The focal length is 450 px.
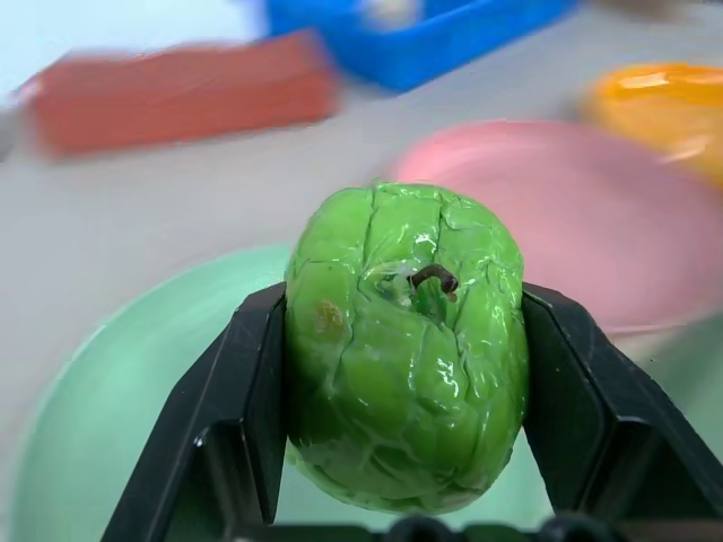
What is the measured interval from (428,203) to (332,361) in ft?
0.133

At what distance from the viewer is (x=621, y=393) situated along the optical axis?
0.205ft

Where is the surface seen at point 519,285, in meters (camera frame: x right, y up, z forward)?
(0.031, -0.003, 0.087)

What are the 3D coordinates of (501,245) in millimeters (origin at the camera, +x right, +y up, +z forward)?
(28, 5, 89)

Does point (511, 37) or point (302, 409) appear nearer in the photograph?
point (302, 409)

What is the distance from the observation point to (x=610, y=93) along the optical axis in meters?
0.376

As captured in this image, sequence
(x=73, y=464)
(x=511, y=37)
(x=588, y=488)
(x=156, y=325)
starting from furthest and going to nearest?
(x=511, y=37)
(x=156, y=325)
(x=73, y=464)
(x=588, y=488)

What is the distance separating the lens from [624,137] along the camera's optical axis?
12.25 inches

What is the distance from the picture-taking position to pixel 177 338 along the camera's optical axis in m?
0.219

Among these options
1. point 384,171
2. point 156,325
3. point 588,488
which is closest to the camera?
point 588,488

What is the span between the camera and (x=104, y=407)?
190 mm

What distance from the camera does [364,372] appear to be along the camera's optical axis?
0.230 feet

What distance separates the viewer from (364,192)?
96 millimetres

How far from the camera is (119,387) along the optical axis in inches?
7.79

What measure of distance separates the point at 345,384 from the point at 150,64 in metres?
0.409

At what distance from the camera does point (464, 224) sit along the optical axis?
0.091 meters

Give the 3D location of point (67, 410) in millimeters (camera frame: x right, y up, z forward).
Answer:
(-123, -58, 184)

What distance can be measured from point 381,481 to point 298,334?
2.8 cm

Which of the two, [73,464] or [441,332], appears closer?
[441,332]

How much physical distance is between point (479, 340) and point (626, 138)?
1.009 ft

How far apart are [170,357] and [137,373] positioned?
0.61 inches

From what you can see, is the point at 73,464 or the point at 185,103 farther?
the point at 185,103

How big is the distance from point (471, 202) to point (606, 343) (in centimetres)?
4.1
